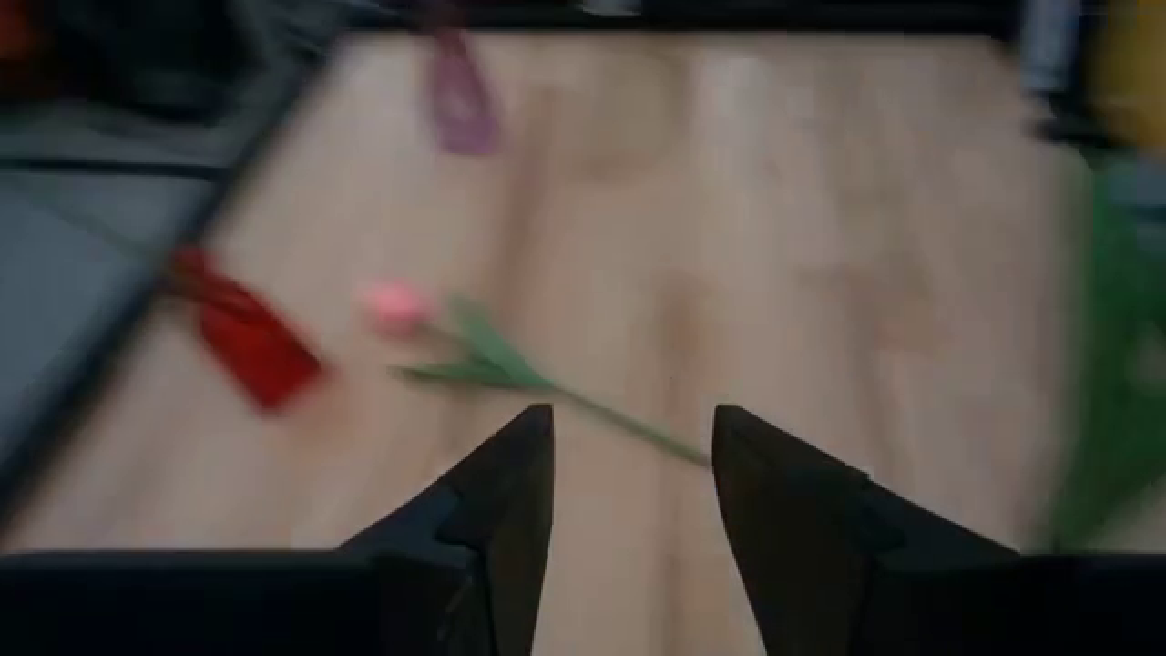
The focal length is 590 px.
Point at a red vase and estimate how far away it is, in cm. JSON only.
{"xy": [246, 338], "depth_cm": 36.0}
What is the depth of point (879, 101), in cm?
56.3
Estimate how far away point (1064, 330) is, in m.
0.396
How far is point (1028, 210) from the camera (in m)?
0.465
